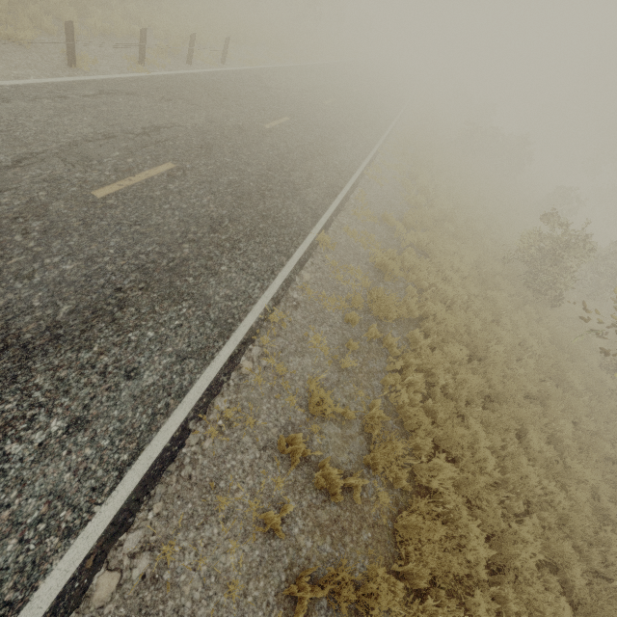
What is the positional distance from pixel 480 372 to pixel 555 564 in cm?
390

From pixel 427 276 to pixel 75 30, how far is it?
42.6 feet

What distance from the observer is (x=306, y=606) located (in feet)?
11.2

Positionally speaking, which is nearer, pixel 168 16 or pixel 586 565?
pixel 586 565

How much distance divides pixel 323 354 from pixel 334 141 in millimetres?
11149

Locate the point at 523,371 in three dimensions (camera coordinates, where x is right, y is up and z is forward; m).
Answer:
(6.17, -1.81, 8.84)

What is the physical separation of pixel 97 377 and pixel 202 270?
8.36ft

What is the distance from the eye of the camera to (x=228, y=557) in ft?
11.9

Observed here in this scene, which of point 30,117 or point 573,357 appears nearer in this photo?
point 30,117

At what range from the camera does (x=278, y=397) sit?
512 centimetres

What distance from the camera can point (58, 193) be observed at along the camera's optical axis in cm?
535

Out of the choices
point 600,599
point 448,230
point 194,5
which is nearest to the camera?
point 600,599

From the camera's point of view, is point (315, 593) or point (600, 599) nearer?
point (315, 593)

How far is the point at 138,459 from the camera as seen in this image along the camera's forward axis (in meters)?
3.68

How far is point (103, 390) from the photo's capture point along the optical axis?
3900mm

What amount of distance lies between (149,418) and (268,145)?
9.37m

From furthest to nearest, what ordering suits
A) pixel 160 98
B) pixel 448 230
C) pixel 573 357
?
pixel 448 230 > pixel 573 357 > pixel 160 98

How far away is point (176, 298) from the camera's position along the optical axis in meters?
5.19

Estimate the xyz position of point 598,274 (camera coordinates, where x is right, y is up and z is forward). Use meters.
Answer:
(14.78, 1.75, 15.73)

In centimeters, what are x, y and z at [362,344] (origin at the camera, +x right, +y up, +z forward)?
(121, -80, 685)

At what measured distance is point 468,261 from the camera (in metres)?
11.7

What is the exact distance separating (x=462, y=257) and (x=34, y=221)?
1297cm

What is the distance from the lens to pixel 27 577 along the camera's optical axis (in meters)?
2.78
